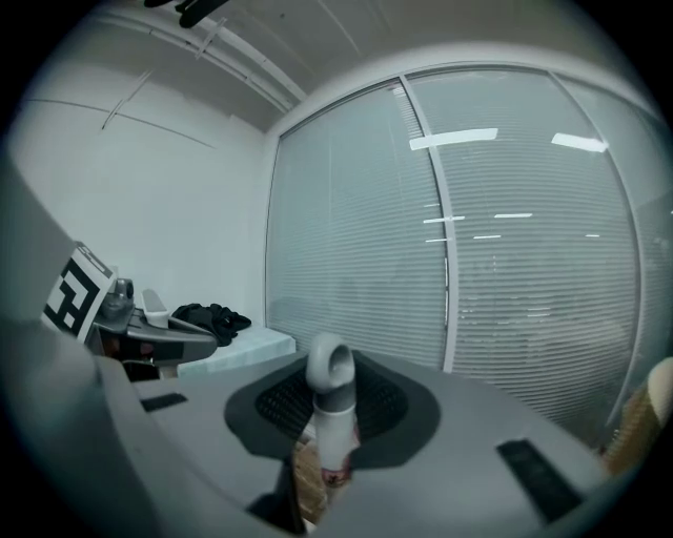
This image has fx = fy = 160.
Checking: how far is the loop-topped broom handle seen at (x=333, y=415) from my camera right now?
1) 79 mm
2) 334 mm
3) 162 mm
1
I want to know how far the point at (x=268, y=310) is from the camera.
1) 2042 mm
2) 1038 mm
2
Please report how much more distance separates the camera from the point at (x=212, y=298) than from the point at (x=454, y=331).
1) 150 mm
2) 84 mm
3) 268 mm
4) 478 mm
4
Please report how much more distance separates the camera from the point at (x=280, y=264) than from the point at (x=468, y=365).
1) 551 mm
2) 145 mm
3) 282 mm
1
Depth comparison between the point at (x=221, y=299) and the point at (x=450, y=203): which is farther?
1) the point at (x=221, y=299)
2) the point at (x=450, y=203)
1
